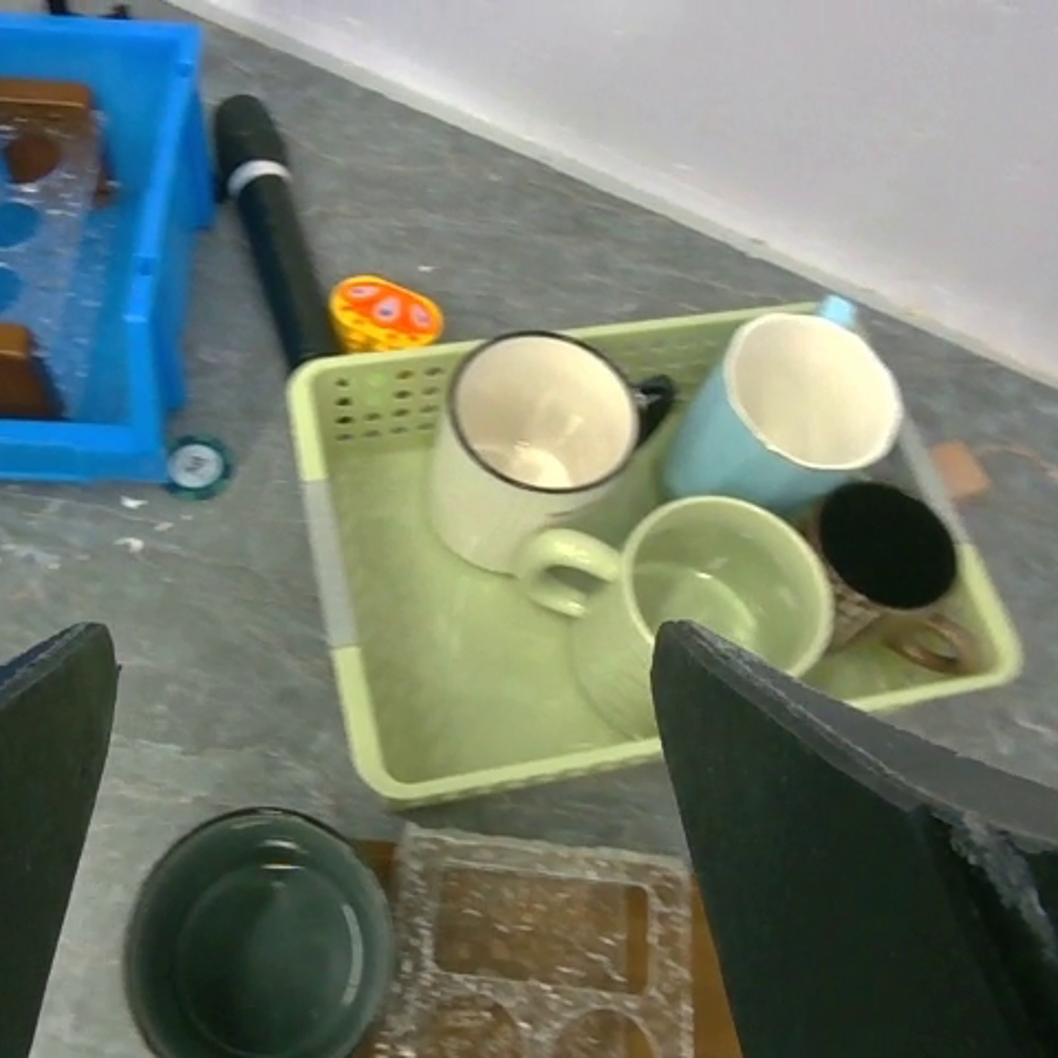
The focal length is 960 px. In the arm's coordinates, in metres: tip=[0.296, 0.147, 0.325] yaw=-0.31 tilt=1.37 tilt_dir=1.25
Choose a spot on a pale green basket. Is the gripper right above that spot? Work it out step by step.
Pale green basket: pixel (470, 721)
Spot straight below the gripper: (359, 853)
Offset right in the image ≈ 0.054 m
Offset up in the image ≈ 0.079 m
Image right, in the arm's axes = (cos(yaw), sin(yaw)) = (cos(-0.31), sin(-0.31)) = (0.952, -0.305)
Image up, in the arm's axes = (-sin(yaw), cos(yaw)) = (0.305, 0.952)
Move = offset right · image right + offset up · image up = 0.054 · (0.952, -0.305) + 0.079 · (0.305, 0.952) = (0.076, 0.059) m
Goal = tip + move = (0.296, 0.147) + (0.076, 0.059) = (0.372, 0.206) m
Length of the move = √(0.076² + 0.059²) = 0.096 m
Lined up (within 0.02 m)? 0.096 ≥ 0.02, so no
